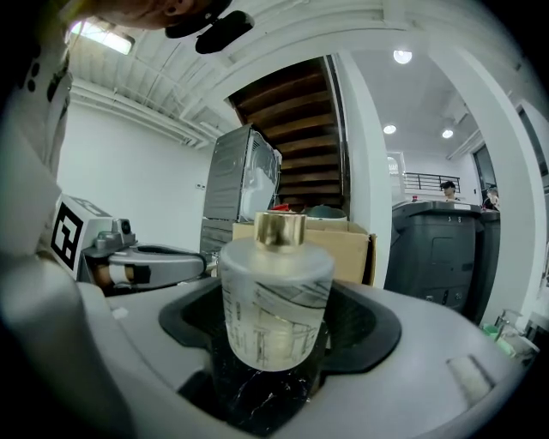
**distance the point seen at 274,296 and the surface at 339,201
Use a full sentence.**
The distance of the point seen at 274,296 from the surface at 339,201 is about 8.1ft.

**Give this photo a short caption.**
A frosted container with a gold-coloured cap stands in front of a cardboard box in a white-walled room.

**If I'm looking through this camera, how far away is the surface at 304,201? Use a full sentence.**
The z-distance from the camera to the surface at 304,201 is 8.2ft.

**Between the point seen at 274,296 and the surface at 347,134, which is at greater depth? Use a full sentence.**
In terms of distance to the camera, between the point seen at 274,296 and the surface at 347,134 the larger belongs to the surface at 347,134.

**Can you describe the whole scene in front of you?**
A frosted, translucent container with a shiny gold-coloured cap stands upright close to me, above a black area on a pale grey surface. Behind it are a cardboard box, white walls and the underside of some dark wooden slats. On the right, past a white pillar, there are large dark bins and people in the background.

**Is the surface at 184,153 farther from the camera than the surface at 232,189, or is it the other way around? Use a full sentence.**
When the surface at 184,153 and the surface at 232,189 are compared by camera distance, the farther is the surface at 184,153.

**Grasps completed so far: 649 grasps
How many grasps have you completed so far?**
649 grasps

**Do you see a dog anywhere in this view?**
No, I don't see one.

